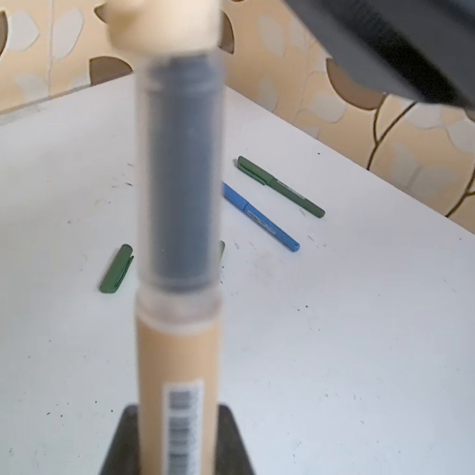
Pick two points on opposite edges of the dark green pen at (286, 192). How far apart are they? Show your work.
Actual span ≈ 13.4 cm
Opposite edges: (236, 159), (322, 215)
Span in the image = √((322 − 236)² + (215 − 159)²) = 103 px
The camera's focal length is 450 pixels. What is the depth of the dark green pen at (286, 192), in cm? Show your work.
Distance from the camera = focal length × actual span / span in the image = 450 × 13.4 / 103 = 58.5 cm
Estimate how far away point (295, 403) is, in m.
0.386
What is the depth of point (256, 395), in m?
0.386
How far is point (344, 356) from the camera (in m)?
0.428
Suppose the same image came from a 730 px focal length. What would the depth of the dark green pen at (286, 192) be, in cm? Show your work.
Distance from the camera = focal length × actual span / span in the image = 730 × 13.4 / 103 = 95.0 cm
